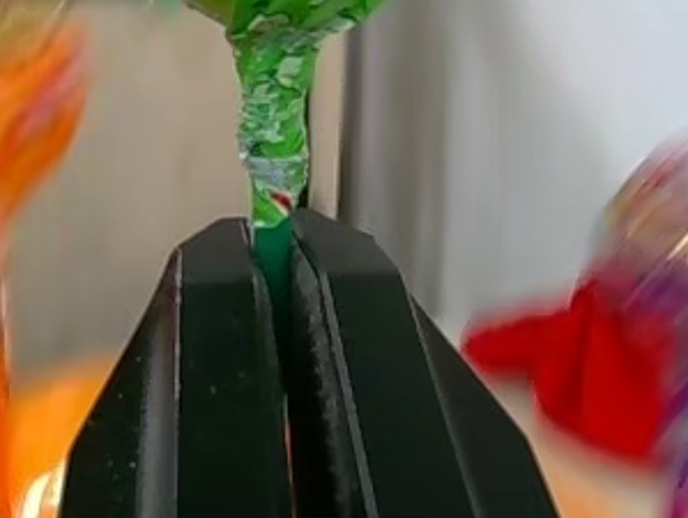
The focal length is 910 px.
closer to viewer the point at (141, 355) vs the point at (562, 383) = point at (141, 355)
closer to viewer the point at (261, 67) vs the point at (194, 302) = point at (194, 302)
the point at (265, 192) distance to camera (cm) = 9.4
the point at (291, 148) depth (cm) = 9.7
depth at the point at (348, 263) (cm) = 8.4
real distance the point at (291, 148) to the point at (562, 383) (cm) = 47.7
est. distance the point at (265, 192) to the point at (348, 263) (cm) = 1.5
